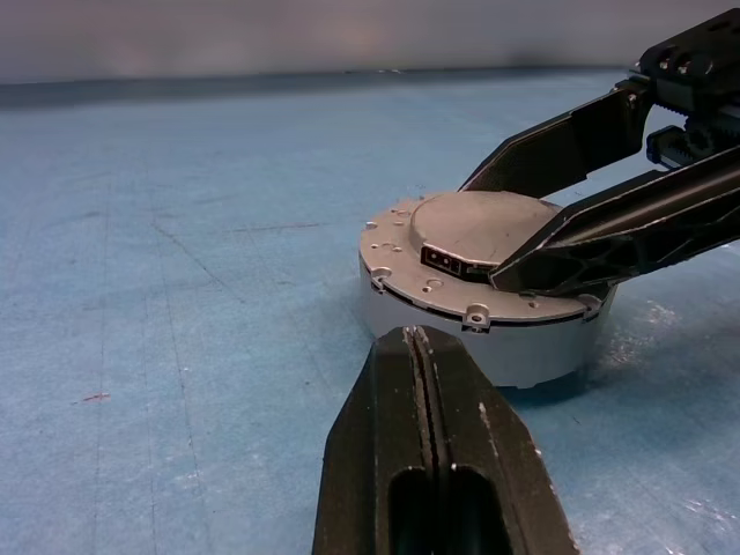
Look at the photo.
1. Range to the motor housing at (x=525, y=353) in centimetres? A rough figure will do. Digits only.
14
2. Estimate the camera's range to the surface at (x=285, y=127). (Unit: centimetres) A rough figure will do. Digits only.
38
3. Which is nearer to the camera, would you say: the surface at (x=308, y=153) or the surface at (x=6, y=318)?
surface at (x=6, y=318)
